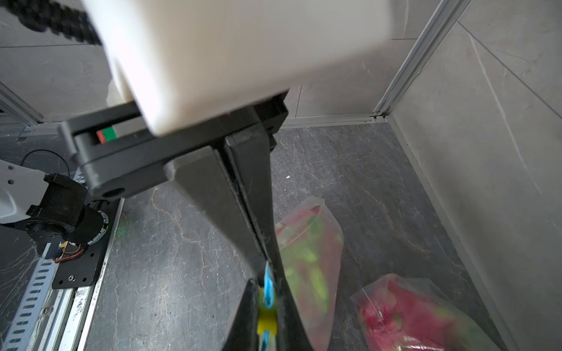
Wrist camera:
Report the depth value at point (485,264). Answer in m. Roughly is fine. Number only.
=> 0.38
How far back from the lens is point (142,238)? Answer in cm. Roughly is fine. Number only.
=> 40
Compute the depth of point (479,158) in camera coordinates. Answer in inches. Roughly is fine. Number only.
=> 15
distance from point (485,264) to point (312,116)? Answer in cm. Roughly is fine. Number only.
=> 51
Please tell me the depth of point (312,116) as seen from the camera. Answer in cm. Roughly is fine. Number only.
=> 63
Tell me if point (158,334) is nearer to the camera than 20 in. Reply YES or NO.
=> YES
